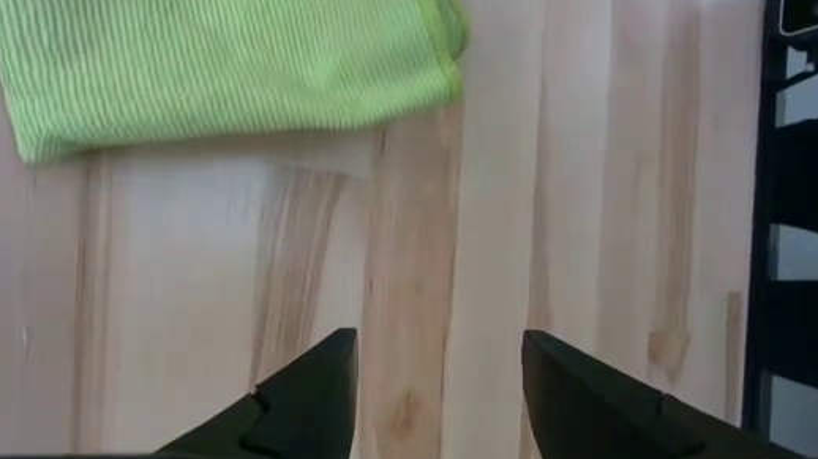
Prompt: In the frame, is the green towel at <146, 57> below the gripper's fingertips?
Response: No.

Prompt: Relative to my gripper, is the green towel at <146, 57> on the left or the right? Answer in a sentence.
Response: Relative to my fingers, the green towel at <146, 57> is on my left.

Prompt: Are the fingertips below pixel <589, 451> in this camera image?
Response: No.

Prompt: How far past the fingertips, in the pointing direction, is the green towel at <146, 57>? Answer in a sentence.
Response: Projected onto the approach axis, the distance from the fingertips to the green towel at <146, 57> comes to 79mm.

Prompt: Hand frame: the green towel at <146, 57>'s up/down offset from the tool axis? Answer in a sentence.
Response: In the end effector frame, the vertical misalignment between the approach axis and the green towel at <146, 57> is 62mm up.

